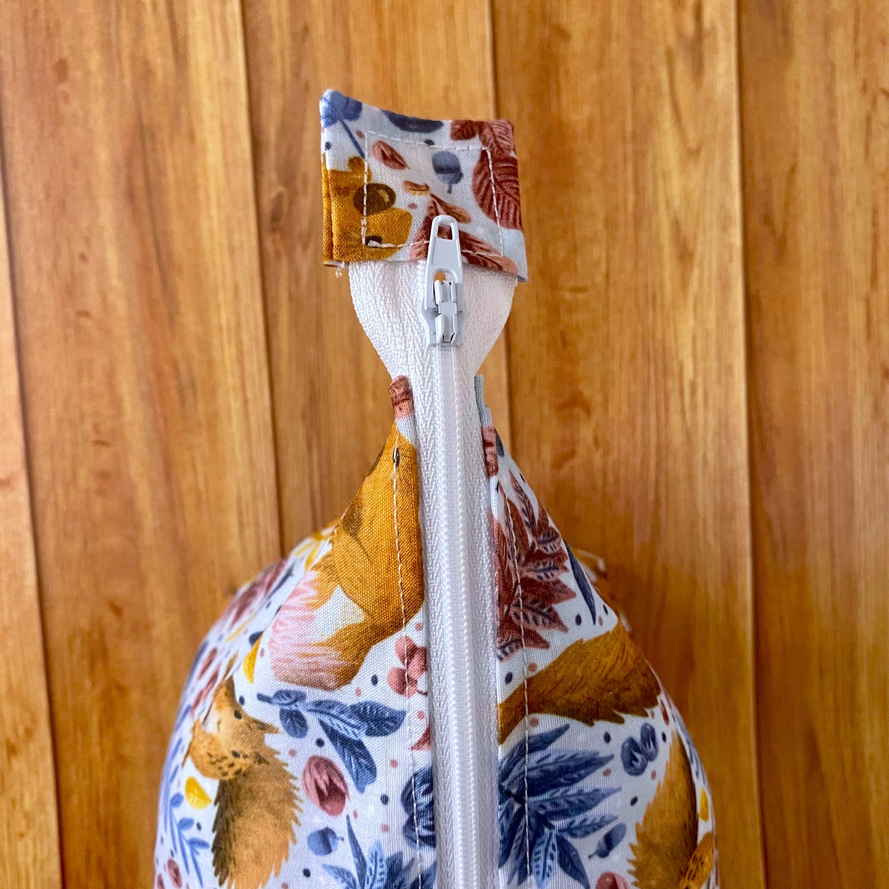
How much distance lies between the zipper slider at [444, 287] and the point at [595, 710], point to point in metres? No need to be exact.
0.09
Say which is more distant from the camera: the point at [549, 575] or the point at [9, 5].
point at [9, 5]
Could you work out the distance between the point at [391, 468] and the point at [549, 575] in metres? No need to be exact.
0.04
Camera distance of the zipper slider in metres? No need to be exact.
0.22
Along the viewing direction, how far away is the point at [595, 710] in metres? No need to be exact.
0.23
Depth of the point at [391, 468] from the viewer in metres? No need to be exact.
0.22
